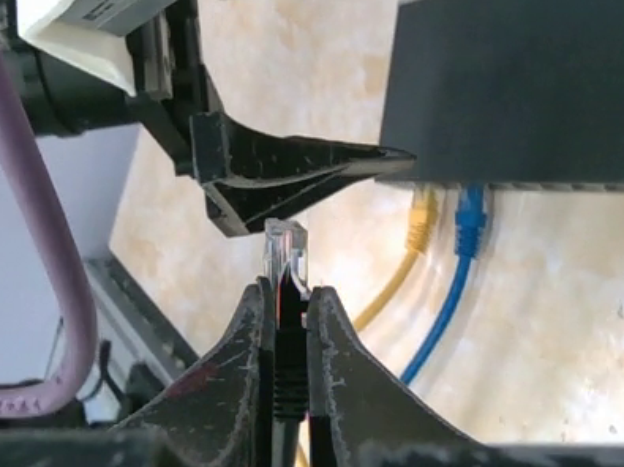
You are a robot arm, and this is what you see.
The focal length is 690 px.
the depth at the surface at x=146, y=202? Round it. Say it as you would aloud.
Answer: Sixty-five centimetres.
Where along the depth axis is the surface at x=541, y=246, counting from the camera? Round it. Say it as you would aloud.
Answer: Thirty-one centimetres.
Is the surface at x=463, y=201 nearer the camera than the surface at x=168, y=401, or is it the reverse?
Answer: The surface at x=168, y=401.
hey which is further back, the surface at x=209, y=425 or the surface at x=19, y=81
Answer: The surface at x=19, y=81.
